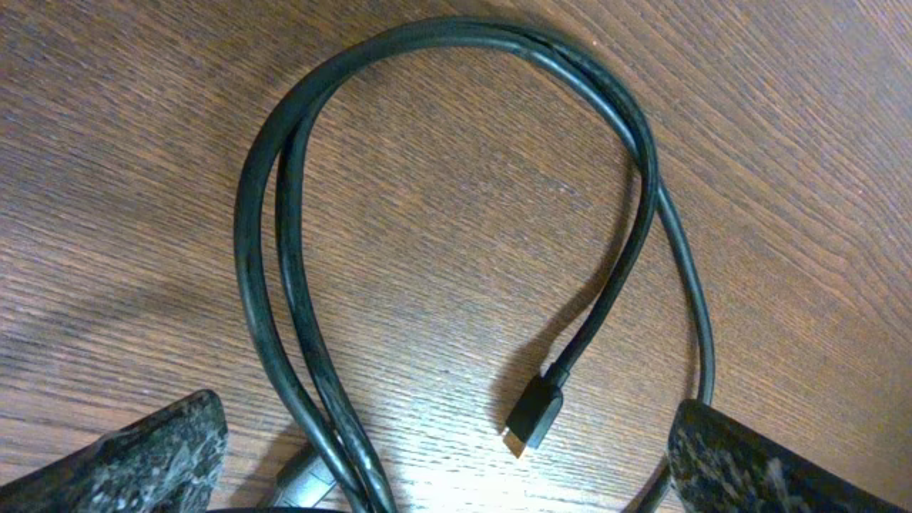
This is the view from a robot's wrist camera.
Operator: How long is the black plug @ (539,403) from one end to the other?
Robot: 4 cm.
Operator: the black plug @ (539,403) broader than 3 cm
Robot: No.
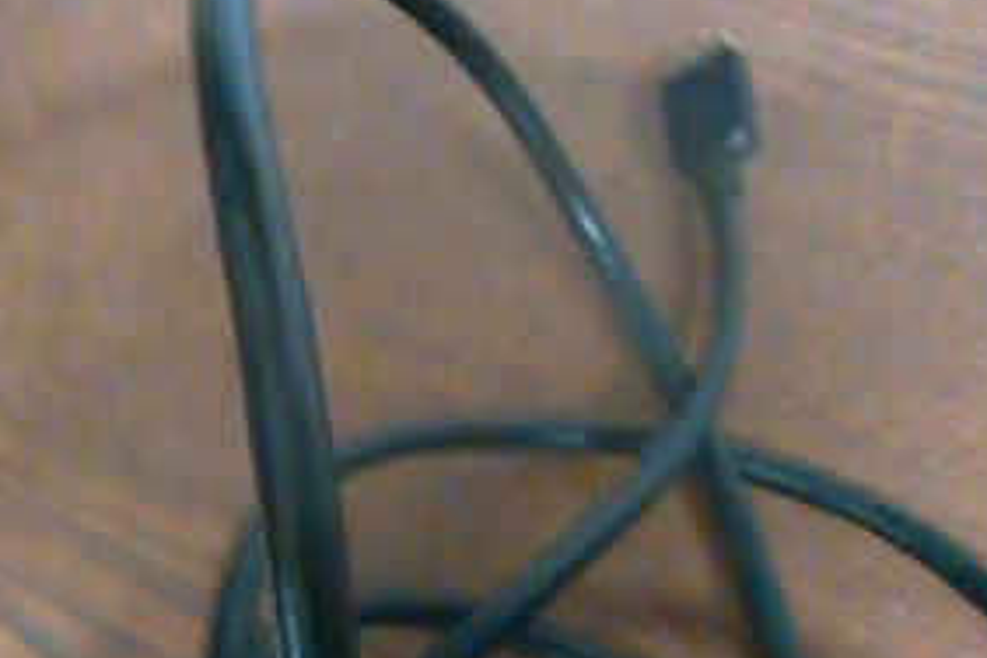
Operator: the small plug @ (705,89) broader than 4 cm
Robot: No.
